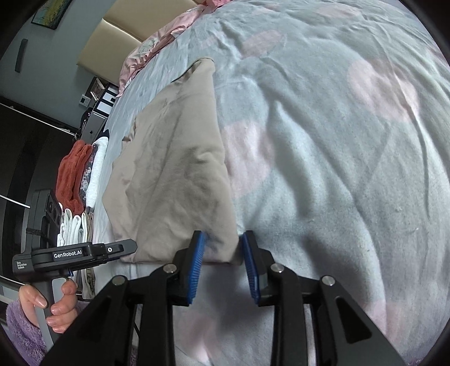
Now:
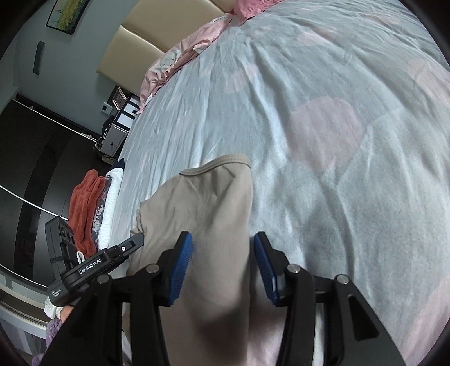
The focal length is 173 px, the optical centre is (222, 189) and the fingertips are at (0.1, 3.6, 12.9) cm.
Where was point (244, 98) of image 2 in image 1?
[214, 47]
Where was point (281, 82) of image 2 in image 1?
[238, 33]
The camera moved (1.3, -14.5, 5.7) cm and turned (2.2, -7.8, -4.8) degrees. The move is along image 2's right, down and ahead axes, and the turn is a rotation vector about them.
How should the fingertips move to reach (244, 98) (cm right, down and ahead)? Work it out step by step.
In image 1: (214, 47)
Lens distortion: too large to triangulate
Estimated depth ≈ 20.2 cm
Right of the camera ≈ 2.9 cm
Down from the camera ≈ -11.9 cm
From the fingertips = (right, down, depth) - fingertips = (2.9, -11.9, 20.2) - (0.1, 3.6, 12.9) = (2.8, -15.5, 7.3) cm
Would closing now pinch that exact spot? no
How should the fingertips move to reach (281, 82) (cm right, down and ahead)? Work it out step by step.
In image 1: (238, 33)
Lens distortion: too large to triangulate
Estimated depth ≈ 16.4 cm
Right of the camera ≈ 6.8 cm
Down from the camera ≈ -12.4 cm
From the fingertips = (right, down, depth) - fingertips = (6.8, -12.4, 16.4) - (0.1, 3.6, 12.9) = (6.7, -16.0, 3.5) cm
Would closing now pinch that exact spot? no
